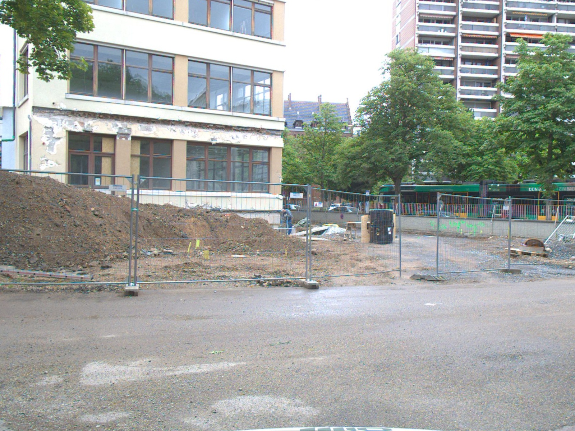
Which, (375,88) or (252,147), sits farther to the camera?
(375,88)

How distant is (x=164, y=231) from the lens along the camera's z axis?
19732 mm

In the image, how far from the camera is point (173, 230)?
1976 centimetres

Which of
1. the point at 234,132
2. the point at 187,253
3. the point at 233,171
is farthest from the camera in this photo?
the point at 233,171

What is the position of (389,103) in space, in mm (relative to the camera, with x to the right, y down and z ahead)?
(8356, -8762, 47265)

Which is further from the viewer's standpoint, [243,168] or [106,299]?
[243,168]

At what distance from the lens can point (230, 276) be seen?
1281 centimetres

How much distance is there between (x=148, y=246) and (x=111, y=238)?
1601mm

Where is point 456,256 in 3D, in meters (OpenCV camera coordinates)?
(5.85, 1.37, 19.89)

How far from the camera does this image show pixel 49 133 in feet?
90.1

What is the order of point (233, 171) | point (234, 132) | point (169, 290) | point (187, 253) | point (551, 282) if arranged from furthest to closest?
point (233, 171) → point (234, 132) → point (187, 253) → point (551, 282) → point (169, 290)

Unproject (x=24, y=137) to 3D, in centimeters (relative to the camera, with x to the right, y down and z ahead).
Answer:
(-1372, -389, 3100)

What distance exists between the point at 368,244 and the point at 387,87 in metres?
19.8

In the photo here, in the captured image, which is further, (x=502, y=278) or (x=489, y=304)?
(x=502, y=278)

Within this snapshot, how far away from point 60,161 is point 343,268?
17924 millimetres

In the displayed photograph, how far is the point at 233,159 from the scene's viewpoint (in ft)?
128

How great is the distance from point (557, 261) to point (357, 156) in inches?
1042

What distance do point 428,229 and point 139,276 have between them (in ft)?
86.8

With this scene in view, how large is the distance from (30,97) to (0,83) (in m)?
14.6

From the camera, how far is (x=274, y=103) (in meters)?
33.6

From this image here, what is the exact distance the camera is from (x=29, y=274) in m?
11.2

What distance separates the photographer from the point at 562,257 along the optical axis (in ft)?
63.0

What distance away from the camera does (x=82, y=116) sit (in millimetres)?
28252
